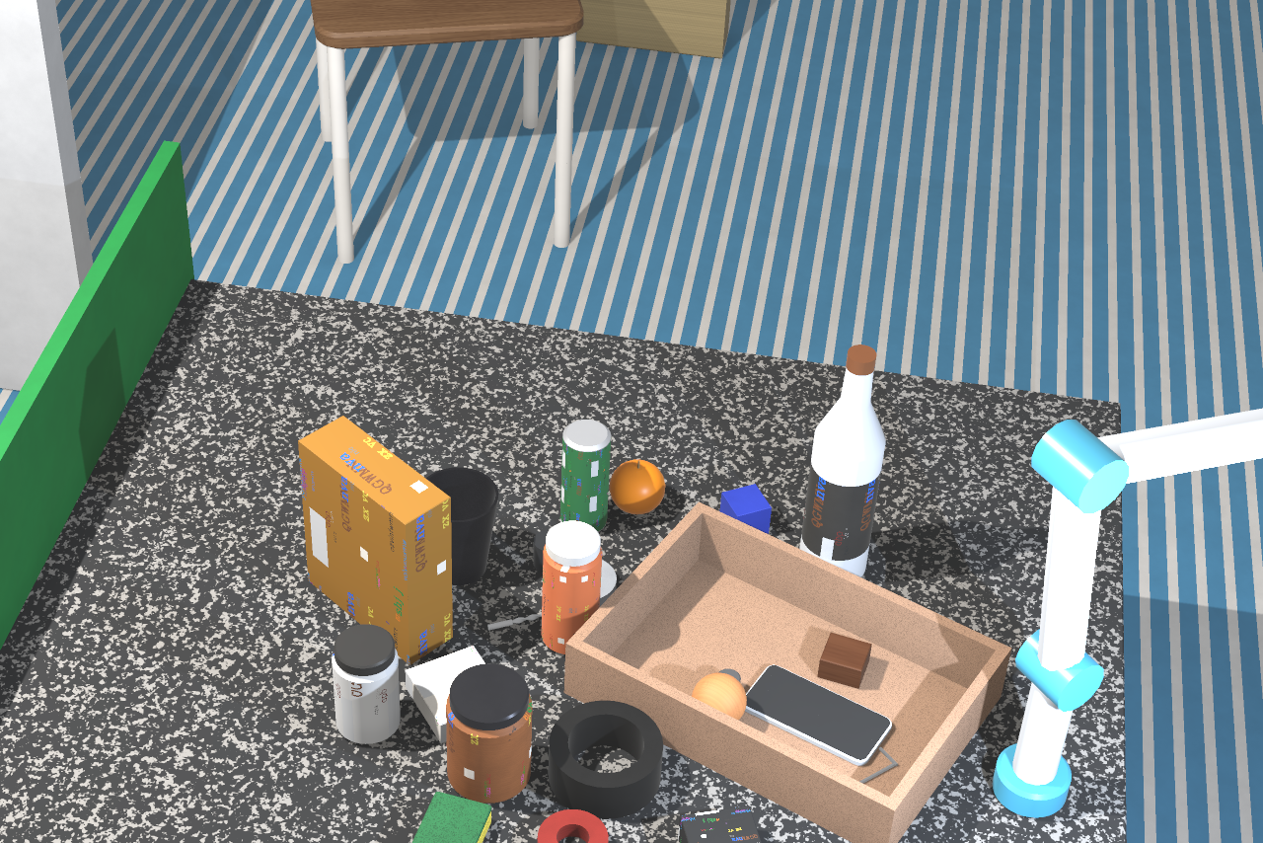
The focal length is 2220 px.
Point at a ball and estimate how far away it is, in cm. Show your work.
Pixel: (721, 694)
Endpoints: (700, 680), (746, 703)
Apparent size = √((746 - 700)² + (703 - 680)²) = 51 px
Real size ≈ 5.2 cm
Depth = focal length · real size / apparent size = 2220 · 5.2 / 51 = 226.4 cm
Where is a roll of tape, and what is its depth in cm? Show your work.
Pixel: (605, 731)
Endpoints: (605, 700), (605, 818)
Apparent size = 818 - 700 = 118 px
Real size ≈ 12.3 cm
Depth = focal length · real size / apparent size = 2220 · 12.3 / 118 = 231.4 cm
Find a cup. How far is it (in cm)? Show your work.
Pixel: (469, 519)
Endpoints: (458, 467), (483, 573)
Apparent size = √((483 - 458)² + (573 - 467)²) = 109 px
Real size ≈ 11.9 cm
Depth = focal length · real size / apparent size = 2220 · 11.9 / 109 = 242.4 cm
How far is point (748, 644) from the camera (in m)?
2.378
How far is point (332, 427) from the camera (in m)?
2.307
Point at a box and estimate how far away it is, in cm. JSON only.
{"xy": [377, 537], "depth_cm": 225.9}
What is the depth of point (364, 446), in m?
2.287
